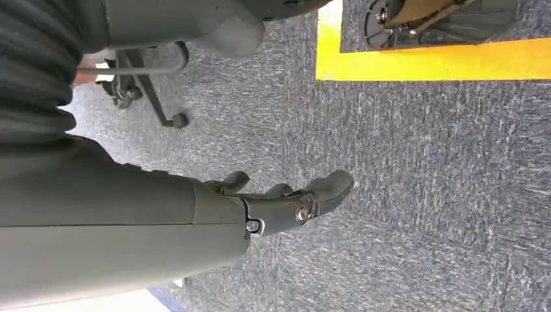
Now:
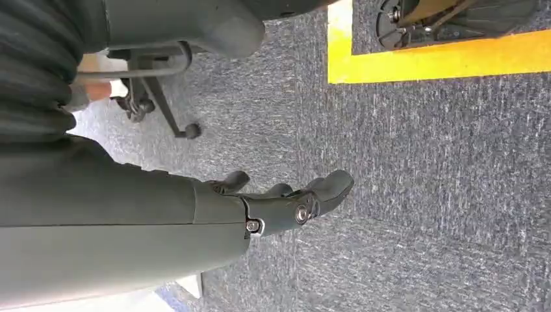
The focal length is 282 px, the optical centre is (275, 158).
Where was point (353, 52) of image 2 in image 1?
[341, 50]
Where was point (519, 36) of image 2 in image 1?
[497, 44]
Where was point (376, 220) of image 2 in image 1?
[357, 214]
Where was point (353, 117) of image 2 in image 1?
[338, 114]
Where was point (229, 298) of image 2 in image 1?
[211, 287]
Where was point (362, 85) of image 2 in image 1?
[348, 83]
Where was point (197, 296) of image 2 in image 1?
[180, 285]
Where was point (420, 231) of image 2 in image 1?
[397, 227]
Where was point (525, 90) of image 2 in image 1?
[499, 96]
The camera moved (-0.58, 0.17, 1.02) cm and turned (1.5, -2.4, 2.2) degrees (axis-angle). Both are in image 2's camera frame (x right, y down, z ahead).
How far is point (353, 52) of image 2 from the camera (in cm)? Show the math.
In image 1: (341, 50)
Lens distortion: small
Without the rotation = (341, 50) rotated by (-1.5, 2.4, -2.2) degrees = (349, 55)
Parallax in x = 349 − 353 = -4 px, too small to triangulate
Estimated depth ≈ 59.0 cm
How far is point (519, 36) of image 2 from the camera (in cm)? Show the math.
In image 1: (497, 44)
Lens distortion: small
Without the rotation = (497, 44) rotated by (-1.5, 2.4, -2.2) degrees = (510, 40)
Parallax in x = 510 − 519 = -9 px, too small to triangulate
Estimated depth ≈ 41.6 cm
